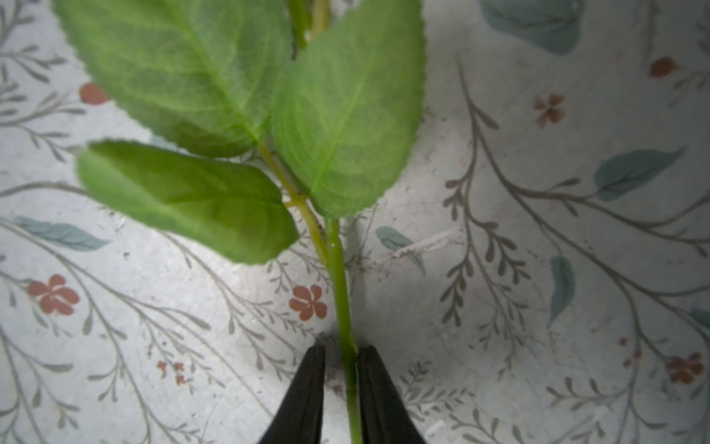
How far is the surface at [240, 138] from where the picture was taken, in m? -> 0.06 m.
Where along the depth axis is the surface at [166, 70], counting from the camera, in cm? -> 5 cm.
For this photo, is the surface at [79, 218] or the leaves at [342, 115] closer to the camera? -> The leaves at [342, 115].
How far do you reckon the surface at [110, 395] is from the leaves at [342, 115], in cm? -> 13 cm.
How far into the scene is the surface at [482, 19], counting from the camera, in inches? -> 3 in.
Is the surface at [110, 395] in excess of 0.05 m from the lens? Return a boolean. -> True
